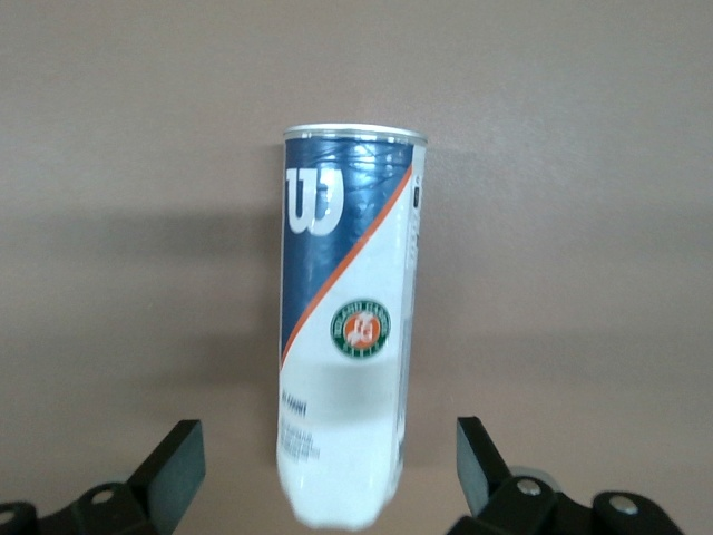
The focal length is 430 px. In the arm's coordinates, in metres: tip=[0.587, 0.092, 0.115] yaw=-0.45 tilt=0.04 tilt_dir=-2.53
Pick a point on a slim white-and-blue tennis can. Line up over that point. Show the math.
Slim white-and-blue tennis can: at (347, 336)
Going straight down, the gripper lands at: (337, 381)
Error right in the image ≈ 0.006 m
Error up in the image ≈ 0.023 m
Image right, in the arm's axes = (cos(yaw), sin(yaw)) = (cos(-0.45), sin(-0.45)) = (0.900, -0.435)
Image up, in the arm's axes = (-sin(yaw), cos(yaw)) = (0.435, 0.900)
Move = error right · image right + error up · image up = 0.006 · (0.900, -0.435) + 0.023 · (0.435, 0.900) = (0.015, 0.018) m
New position = tip + move = (0.587, 0.092) + (0.015, 0.018) = (0.602, 0.110) m
Length of the move = √(0.015² + 0.018²) = 0.023 m
Lined up before the move (within 0.02 m)? 0.023 ≥ 0.02, so no
